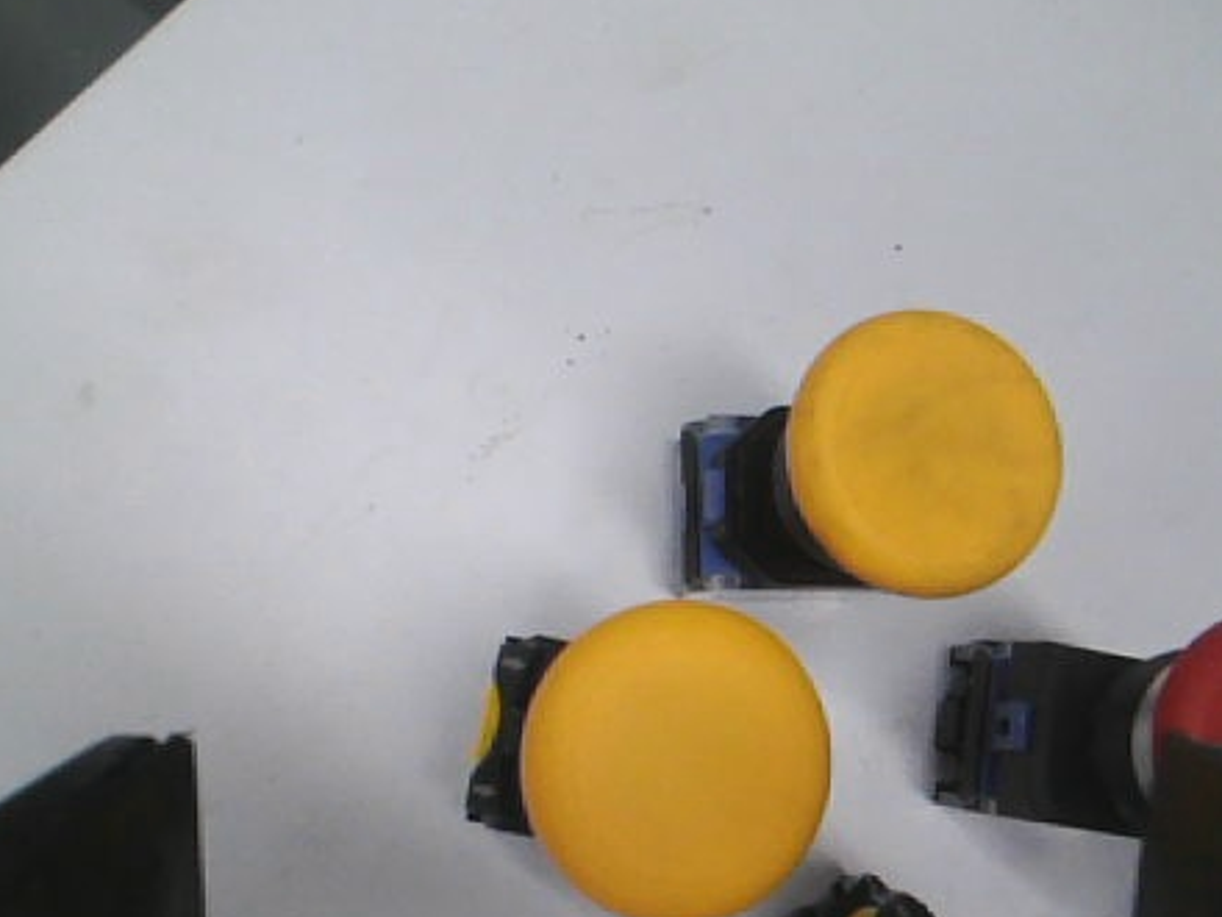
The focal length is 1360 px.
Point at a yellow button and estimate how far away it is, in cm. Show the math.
Location: (676, 732)
Edge pixels: (523, 762), (829, 762)
Apparent size = 829 - 523 = 306 px
Physical size ≈ 3.8 cm
Depth = focal length * physical size / apparent size = 1360 * 3.8 / 306 = 16.9 cm
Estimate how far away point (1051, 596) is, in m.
0.264
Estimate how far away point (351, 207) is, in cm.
24.0
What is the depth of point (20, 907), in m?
0.076
